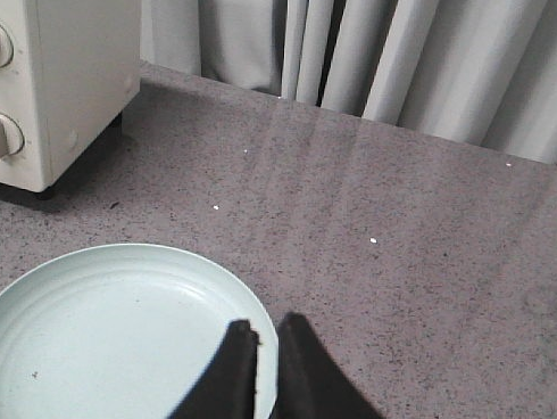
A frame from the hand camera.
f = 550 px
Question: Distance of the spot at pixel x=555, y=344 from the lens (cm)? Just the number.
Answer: 47.1

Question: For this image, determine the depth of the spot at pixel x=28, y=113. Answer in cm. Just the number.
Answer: 41.2

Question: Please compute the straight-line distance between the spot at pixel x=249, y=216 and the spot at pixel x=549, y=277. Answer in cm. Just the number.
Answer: 29.3

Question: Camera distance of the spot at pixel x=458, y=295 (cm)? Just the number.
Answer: 49.6

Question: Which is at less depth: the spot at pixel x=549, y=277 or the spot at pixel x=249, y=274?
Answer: spot at pixel x=249, y=274

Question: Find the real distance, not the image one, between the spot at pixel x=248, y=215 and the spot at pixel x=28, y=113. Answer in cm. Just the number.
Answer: 20.9

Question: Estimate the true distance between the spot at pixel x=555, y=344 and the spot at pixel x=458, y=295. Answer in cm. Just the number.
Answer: 8.4

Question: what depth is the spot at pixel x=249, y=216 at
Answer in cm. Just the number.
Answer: 52.8

